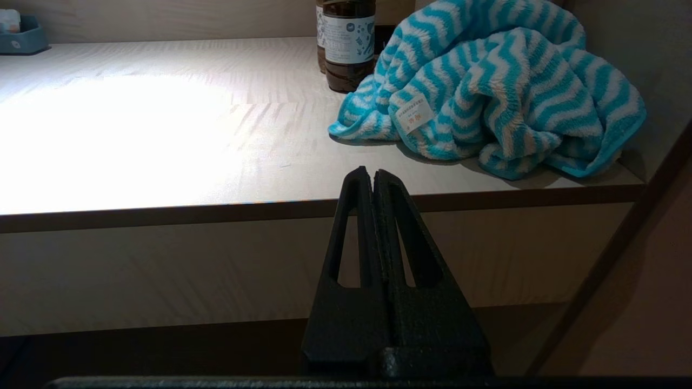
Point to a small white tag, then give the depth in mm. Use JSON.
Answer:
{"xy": [415, 116], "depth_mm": 310}

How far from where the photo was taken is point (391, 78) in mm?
345

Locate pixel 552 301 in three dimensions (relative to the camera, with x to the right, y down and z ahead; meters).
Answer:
(0.238, 0.122, 0.398)

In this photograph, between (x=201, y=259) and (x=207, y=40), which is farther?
(x=207, y=40)

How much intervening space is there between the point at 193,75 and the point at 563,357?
25.54 inches

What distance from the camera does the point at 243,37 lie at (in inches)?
26.92

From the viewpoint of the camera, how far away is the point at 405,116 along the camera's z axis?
0.32 metres

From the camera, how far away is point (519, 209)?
308 millimetres

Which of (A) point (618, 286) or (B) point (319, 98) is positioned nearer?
(A) point (618, 286)

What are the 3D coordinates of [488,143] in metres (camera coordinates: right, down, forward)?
(0.125, -0.046, 0.303)

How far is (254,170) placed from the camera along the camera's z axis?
1.053 feet

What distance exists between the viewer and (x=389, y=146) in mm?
351

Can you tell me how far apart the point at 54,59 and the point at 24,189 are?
43.4 centimetres

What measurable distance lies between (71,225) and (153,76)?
1.056 ft

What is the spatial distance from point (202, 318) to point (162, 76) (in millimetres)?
369

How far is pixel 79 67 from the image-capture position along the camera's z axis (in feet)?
1.84

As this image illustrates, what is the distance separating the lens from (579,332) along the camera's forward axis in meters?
0.41

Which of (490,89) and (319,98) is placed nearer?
(490,89)
